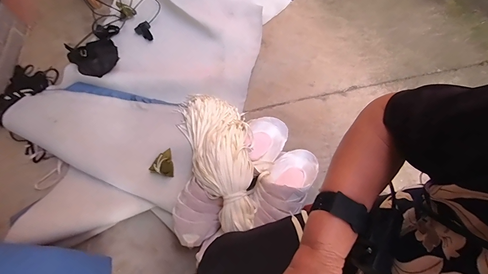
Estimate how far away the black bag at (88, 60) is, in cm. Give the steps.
Edges: (67, 58), (119, 58)
Physical span ≈ 20.0 cm
Span in pixels = 119 − 67 = 52 px
Focal length ≈ 260 px
Distance from the camera = focal length × physical span / span in pixels = 260 × 20.0 / 52 = 100.0 cm
